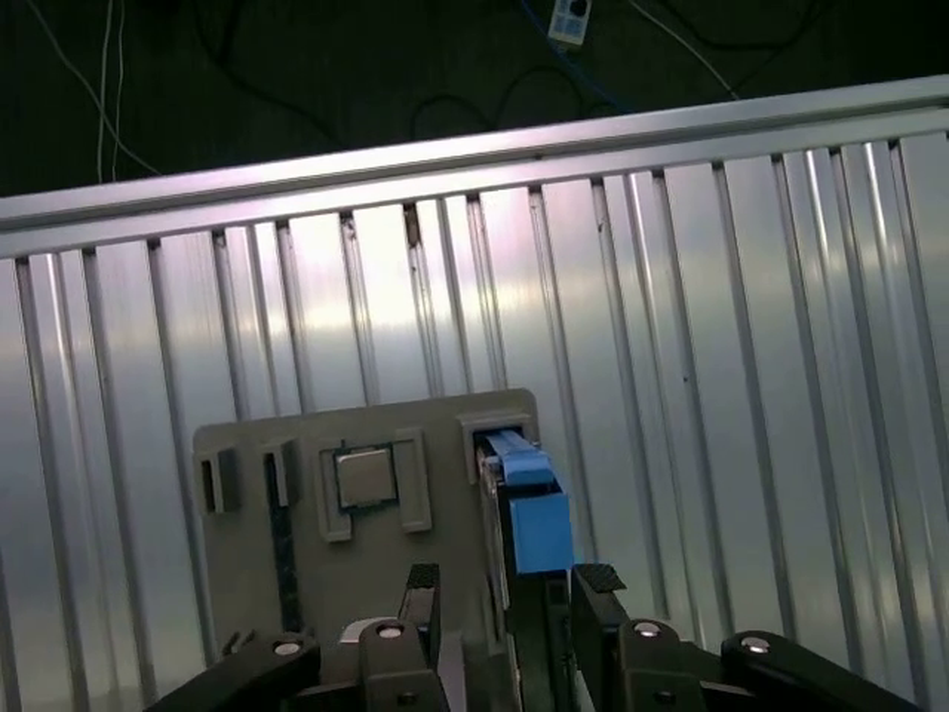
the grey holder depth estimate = 35.1cm.
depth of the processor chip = 34.5cm.
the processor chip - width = 3.1cm.
